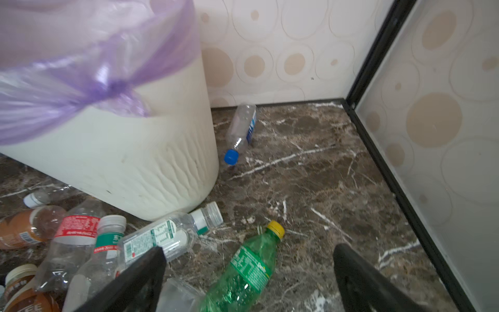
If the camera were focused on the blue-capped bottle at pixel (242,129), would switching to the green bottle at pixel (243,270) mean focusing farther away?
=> No.
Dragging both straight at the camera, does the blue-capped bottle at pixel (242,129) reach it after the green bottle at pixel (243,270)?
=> Yes.
